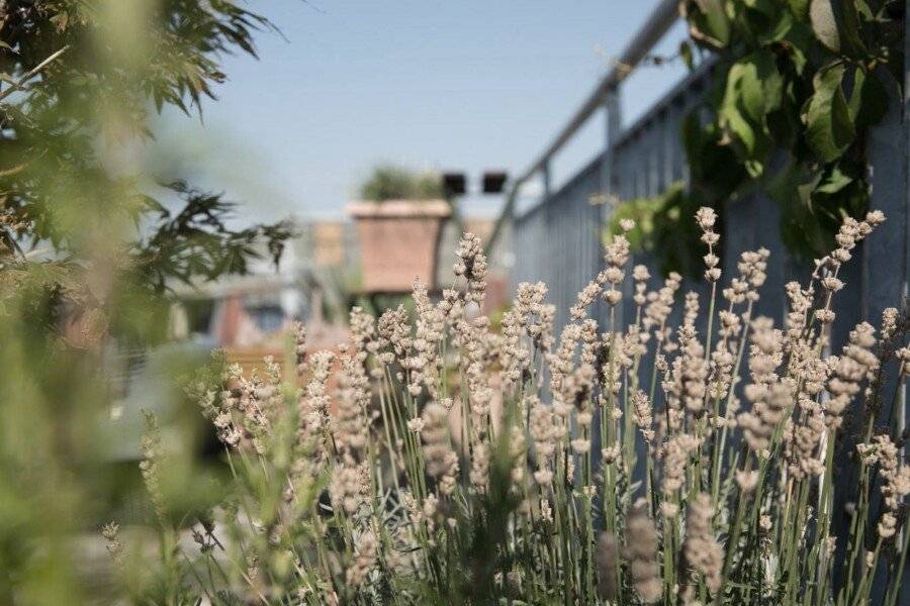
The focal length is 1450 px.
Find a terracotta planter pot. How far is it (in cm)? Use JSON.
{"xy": [398, 242], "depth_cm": 380.1}
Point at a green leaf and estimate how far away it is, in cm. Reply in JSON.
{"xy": [828, 115], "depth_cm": 155.7}
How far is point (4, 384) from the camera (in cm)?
86.4
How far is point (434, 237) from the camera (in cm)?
385.8
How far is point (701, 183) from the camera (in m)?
1.878
